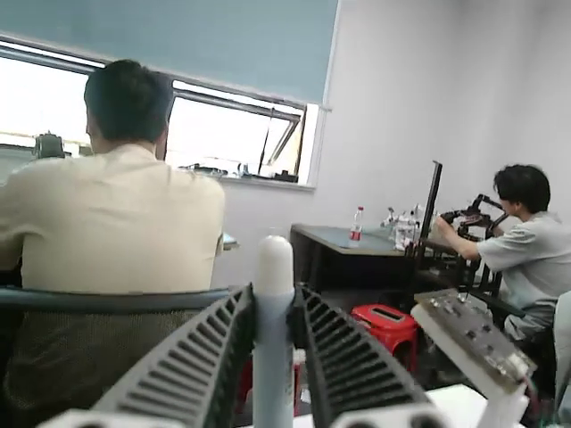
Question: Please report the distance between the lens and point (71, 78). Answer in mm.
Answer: 1968mm

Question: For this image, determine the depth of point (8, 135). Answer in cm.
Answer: 189.0cm

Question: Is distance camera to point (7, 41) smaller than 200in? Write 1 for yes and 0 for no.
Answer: 1

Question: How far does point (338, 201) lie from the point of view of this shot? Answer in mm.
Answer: 2693mm

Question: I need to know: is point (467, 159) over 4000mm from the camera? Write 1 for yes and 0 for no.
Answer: 0

